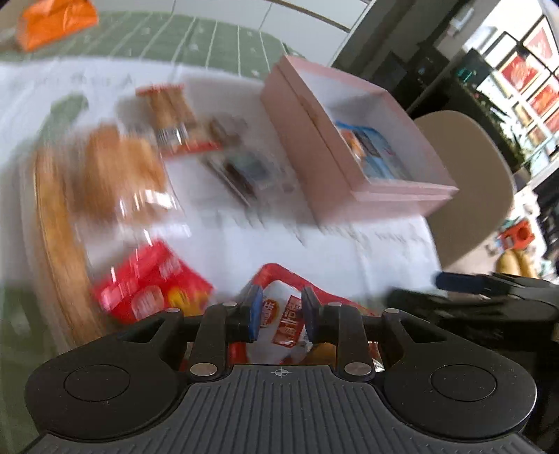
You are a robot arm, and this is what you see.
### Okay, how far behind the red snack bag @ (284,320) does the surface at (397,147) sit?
The surface at (397,147) is farther by 0.232 m.

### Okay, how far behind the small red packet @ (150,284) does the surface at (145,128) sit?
The surface at (145,128) is farther by 0.074 m.

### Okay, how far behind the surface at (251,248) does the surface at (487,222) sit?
The surface at (487,222) is farther by 0.305 m.

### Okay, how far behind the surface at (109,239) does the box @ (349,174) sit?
The box @ (349,174) is farther by 0.053 m.

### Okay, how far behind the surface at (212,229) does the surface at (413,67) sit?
The surface at (413,67) is farther by 1.461 m.

